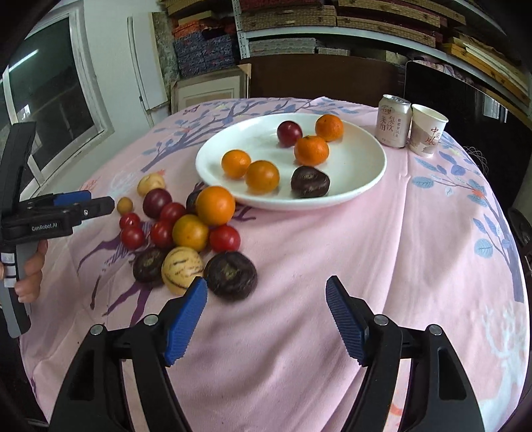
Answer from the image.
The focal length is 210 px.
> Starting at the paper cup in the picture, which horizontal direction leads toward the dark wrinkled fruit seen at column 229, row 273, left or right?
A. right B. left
B.
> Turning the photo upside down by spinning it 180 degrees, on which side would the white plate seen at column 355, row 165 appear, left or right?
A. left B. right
A.
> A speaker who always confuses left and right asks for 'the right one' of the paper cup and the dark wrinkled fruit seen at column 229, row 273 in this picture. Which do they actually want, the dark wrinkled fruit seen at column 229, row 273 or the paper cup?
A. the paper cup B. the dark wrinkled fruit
B.
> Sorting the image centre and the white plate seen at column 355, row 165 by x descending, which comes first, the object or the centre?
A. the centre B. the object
B.
